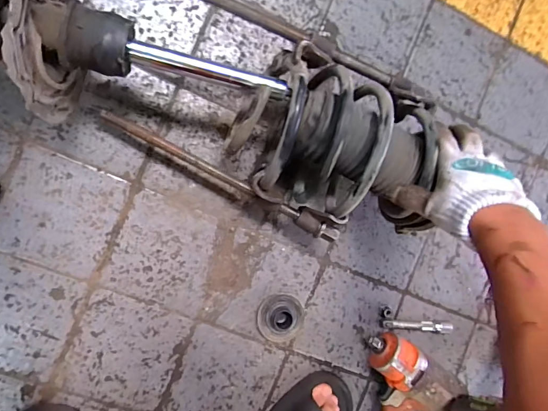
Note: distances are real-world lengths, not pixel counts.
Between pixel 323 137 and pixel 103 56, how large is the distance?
252 mm

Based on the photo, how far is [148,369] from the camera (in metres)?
0.550

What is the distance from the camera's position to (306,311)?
23.76 inches

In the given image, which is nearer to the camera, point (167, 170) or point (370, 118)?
point (370, 118)

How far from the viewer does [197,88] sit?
549 mm

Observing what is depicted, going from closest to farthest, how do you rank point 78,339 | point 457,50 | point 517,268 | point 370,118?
point 517,268, point 370,118, point 78,339, point 457,50

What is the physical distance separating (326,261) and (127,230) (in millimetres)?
304

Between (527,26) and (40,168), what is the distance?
853mm

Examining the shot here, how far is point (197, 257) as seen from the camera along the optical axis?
0.559 m

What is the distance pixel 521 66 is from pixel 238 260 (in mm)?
625

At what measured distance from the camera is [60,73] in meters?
0.427

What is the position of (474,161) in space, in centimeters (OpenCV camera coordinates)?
(22.1, -4.9, 42.6)

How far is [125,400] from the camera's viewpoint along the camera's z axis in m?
0.548

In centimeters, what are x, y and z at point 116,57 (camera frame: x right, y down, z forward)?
(-16.5, -15.4, 39.0)

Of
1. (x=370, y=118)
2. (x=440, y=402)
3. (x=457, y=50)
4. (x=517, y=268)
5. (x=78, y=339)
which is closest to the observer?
(x=517, y=268)

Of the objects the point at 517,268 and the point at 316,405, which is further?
the point at 316,405

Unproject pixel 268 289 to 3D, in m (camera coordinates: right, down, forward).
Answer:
(-0.009, 0.129, 0.585)

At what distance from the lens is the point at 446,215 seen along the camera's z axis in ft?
1.330

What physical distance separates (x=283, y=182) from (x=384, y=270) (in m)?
0.224

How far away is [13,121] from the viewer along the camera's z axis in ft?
1.619

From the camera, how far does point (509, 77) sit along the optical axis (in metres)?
0.697

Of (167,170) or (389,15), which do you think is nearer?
(167,170)

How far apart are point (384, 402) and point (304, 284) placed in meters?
0.220
